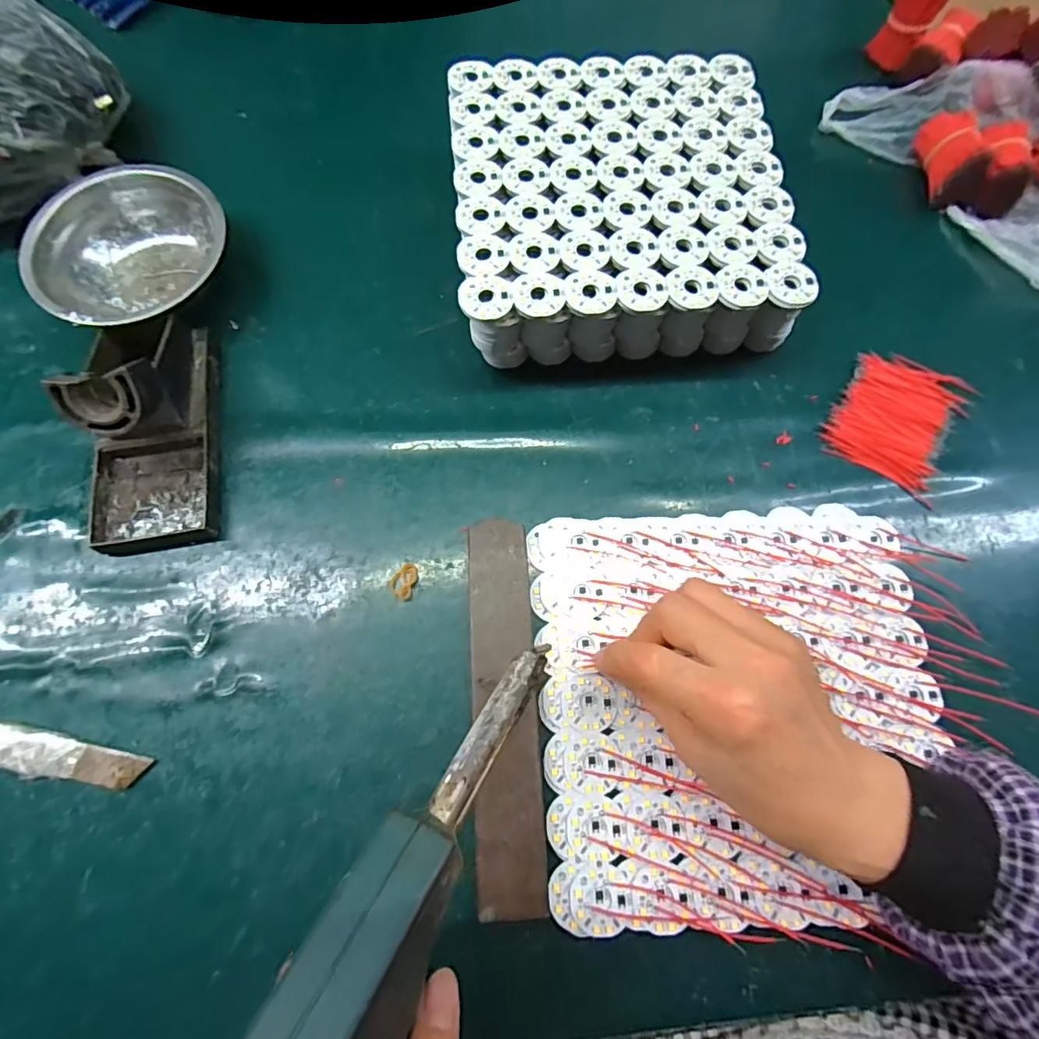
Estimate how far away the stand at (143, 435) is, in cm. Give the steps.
Opposite edges: (133, 326), (131, 554)
Real span: about 13.7 cm
Span in pixels = sqrt((133 - 131)^2 + (554 - 326)^2) = 228 px
Focal length: about 520 px
Depth = focal length * real span / span in pixels = 520 * 13.7 / 228 = 31.2 cm
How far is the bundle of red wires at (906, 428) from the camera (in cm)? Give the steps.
Opposite edges: (917, 363), (869, 471)
Real span: about 8.1 cm
Span in pixels = sqrt((917 - 869)^2 + (471 - 363)^2) = 118 px
Depth = focal length * real span / span in pixels = 520 * 8.1 / 118 = 35.7 cm
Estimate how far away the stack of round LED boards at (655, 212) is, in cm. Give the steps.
Opposite edges: (455, 249), (806, 249)
Real span: about 24.8 cm
Span in pixels = 806 - 455 = 351 px
Depth = focal length * real span / span in pixels = 520 * 24.8 / 351 = 36.7 cm
